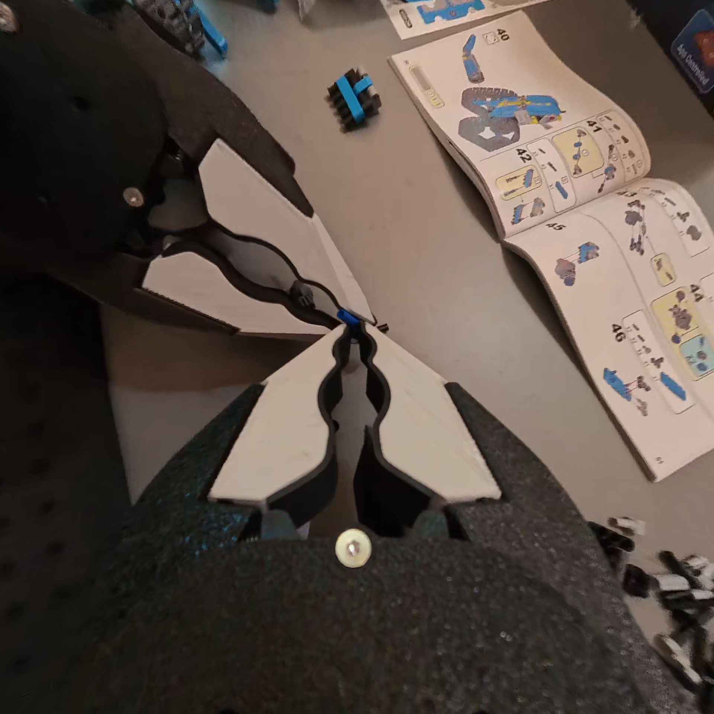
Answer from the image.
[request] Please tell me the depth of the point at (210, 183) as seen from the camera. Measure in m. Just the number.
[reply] 0.108
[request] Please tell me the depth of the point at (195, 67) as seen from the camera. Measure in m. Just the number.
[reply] 0.092
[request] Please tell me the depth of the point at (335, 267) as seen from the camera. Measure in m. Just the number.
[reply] 0.137
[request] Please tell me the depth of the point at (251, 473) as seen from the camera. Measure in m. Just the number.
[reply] 0.068
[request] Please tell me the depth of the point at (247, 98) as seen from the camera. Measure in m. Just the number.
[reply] 0.237
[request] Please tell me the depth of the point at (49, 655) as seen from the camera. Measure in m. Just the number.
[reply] 0.143
